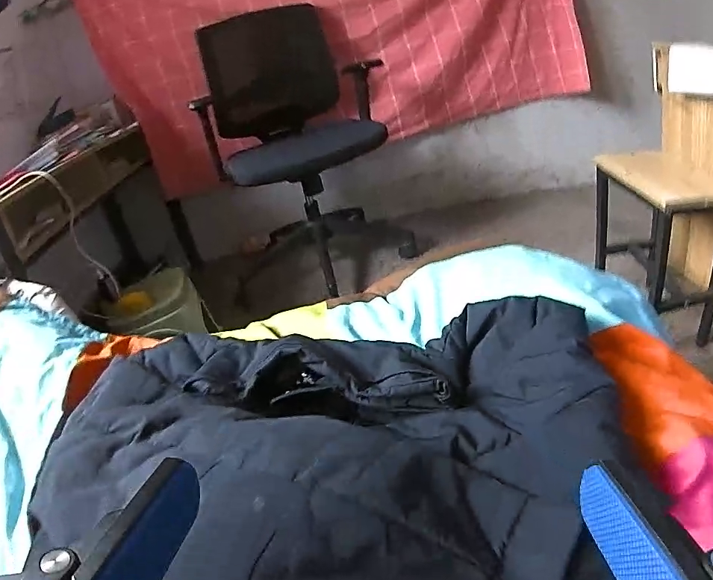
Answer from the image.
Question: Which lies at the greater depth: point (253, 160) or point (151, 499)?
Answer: point (253, 160)

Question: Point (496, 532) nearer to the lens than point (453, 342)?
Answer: yes

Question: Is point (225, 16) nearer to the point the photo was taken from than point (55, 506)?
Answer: no

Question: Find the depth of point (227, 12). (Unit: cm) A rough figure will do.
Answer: about 146 centimetres

